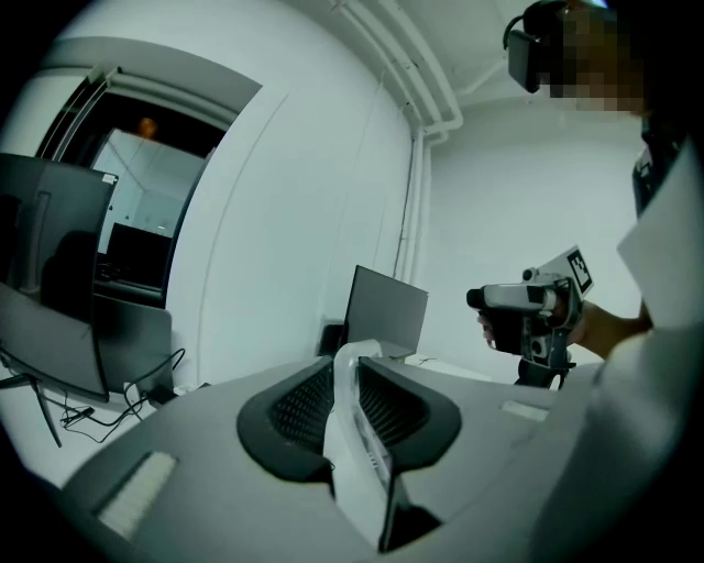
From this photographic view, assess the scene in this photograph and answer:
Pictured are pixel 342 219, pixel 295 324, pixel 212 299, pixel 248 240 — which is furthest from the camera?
pixel 342 219

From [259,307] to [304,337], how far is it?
0.227 m

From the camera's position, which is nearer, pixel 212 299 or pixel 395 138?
pixel 212 299

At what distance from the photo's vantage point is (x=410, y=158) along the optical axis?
1204 millimetres

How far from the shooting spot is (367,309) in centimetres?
54.6

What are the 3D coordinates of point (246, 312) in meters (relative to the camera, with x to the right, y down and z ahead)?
(-0.331, 0.104, 0.474)

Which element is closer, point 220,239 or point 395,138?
point 220,239

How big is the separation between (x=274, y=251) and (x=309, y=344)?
1.318 ft

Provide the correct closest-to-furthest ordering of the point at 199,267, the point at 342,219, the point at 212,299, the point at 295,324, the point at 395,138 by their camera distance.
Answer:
the point at 199,267 < the point at 212,299 < the point at 295,324 < the point at 342,219 < the point at 395,138

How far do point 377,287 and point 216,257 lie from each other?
0.517 m

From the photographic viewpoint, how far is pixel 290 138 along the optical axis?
19.58 inches

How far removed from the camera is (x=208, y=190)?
1.100 ft

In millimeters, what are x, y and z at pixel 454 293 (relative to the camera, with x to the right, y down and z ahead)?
(763, 94, 1097)

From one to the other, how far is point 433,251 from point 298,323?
1138 mm

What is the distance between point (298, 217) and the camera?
57.7 centimetres

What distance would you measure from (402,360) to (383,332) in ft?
1.289

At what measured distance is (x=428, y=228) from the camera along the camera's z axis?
1286 millimetres

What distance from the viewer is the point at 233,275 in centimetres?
43.6

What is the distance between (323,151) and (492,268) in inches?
49.75

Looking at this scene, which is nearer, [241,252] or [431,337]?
[241,252]

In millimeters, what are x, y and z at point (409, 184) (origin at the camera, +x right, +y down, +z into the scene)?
(467, -762, 1164)

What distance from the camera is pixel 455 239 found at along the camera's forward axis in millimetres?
1142

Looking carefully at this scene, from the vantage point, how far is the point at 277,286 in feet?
1.793
